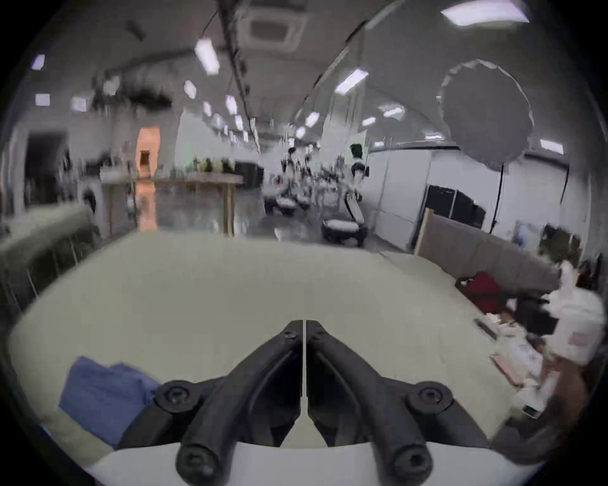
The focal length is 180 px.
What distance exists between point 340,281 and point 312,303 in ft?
0.831

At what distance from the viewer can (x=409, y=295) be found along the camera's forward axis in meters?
0.712

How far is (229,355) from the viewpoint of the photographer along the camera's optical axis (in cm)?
36.2

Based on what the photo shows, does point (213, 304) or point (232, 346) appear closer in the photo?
point (232, 346)

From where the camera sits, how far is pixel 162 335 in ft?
1.200

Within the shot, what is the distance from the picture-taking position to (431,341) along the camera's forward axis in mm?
406

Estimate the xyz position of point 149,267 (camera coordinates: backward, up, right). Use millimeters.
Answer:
(-767, -134, -870)

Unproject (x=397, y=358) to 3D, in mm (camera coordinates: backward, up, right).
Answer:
(-368, -299, 243)

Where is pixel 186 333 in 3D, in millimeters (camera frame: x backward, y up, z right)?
(-401, -257, -338)

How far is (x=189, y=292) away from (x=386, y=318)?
75.3 cm

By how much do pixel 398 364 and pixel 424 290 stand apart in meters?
0.554

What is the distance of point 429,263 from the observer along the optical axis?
1.174 metres

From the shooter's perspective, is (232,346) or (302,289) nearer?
(232,346)

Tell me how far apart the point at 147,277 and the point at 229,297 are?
0.499 m

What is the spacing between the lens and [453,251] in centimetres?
90.5

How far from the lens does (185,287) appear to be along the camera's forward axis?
65.0 centimetres

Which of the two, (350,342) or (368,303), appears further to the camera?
(368,303)

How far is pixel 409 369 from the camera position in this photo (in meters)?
0.323

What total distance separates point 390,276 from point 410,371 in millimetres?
679

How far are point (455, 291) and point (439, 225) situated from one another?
1.783ft

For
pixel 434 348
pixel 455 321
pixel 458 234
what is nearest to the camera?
pixel 434 348

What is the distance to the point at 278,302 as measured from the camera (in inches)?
24.87

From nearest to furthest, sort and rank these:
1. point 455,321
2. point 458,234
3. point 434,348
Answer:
point 434,348 < point 455,321 < point 458,234
